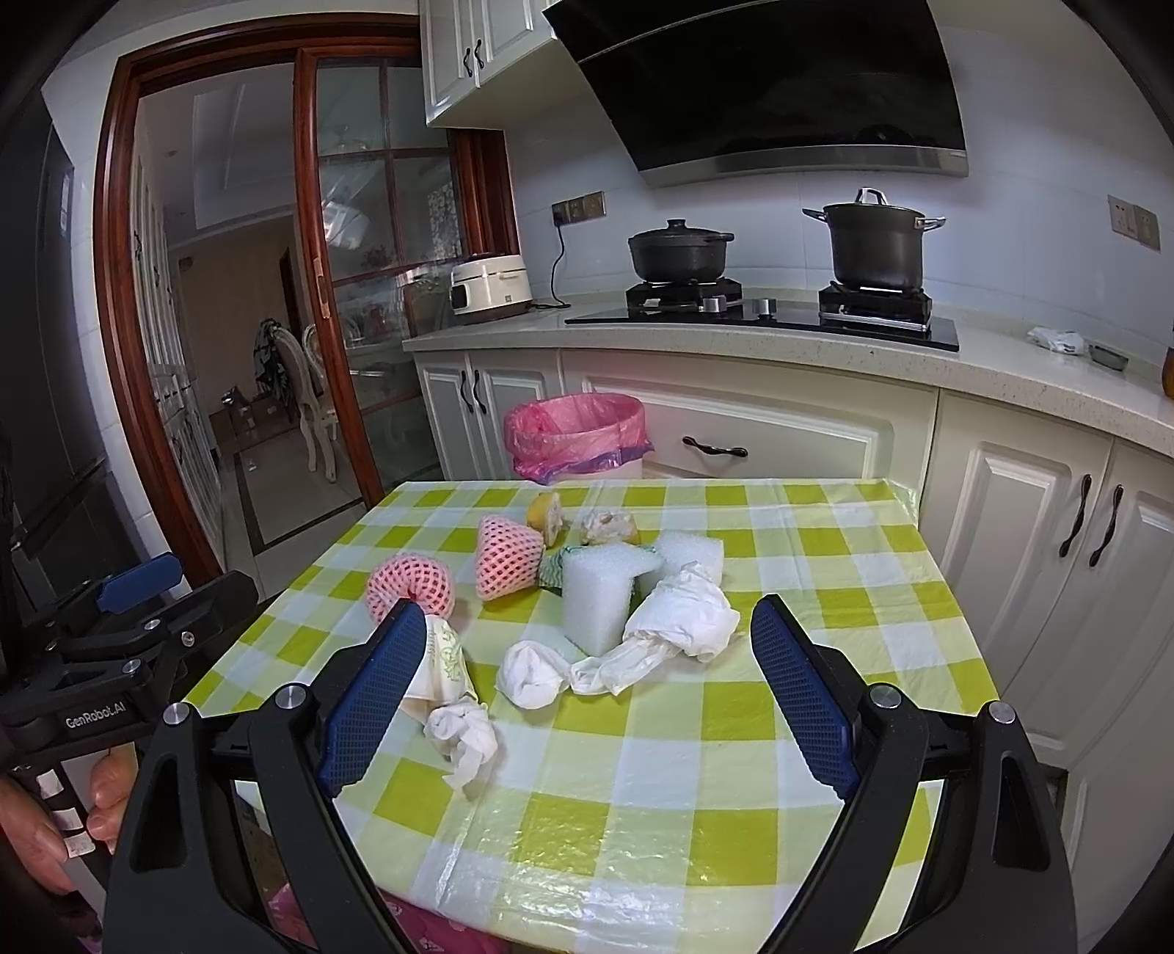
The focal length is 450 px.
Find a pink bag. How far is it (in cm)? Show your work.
Location: (548, 439)
Edges: (508, 450), (645, 419)
Size in the image = sqrt((645 - 508)**2 + (450 - 419)**2) = 140 px
True size ~ 23.1 cm
Depth = focal length * true size / size in the image = 450 * 23.1 / 140 = 74.2 cm
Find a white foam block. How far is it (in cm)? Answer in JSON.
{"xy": [596, 574], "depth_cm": 35.5}
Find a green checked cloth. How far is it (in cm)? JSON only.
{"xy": [662, 820], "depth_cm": 23.4}
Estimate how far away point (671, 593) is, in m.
0.348
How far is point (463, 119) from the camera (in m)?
1.238
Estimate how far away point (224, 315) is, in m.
3.637
